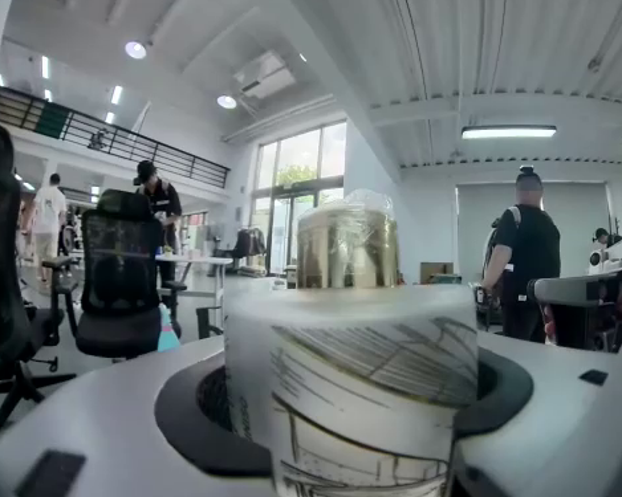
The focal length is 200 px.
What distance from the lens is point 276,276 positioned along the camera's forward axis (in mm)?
5776

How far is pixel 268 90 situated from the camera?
466.7 cm

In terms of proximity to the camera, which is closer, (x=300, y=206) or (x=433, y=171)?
(x=433, y=171)

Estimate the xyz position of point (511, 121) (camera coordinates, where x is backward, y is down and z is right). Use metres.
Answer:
(-1.383, -1.554, 2.400)

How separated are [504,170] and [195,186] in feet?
26.450

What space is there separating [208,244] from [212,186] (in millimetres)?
1929

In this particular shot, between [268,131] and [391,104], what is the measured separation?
16.980 ft

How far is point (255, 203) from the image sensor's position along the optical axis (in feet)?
21.078

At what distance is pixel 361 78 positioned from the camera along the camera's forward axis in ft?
5.072

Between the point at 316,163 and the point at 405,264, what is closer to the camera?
the point at 405,264

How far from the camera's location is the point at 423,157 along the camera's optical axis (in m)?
2.972

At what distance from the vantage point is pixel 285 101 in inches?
201.67

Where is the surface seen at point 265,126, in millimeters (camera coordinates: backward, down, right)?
(-5766, -3829, -1571)

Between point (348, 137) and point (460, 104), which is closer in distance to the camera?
point (460, 104)

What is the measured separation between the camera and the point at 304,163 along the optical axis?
17.854ft

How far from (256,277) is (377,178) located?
13.837 feet

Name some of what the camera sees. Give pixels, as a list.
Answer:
- bottle (352, 396)

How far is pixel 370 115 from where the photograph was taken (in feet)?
6.352
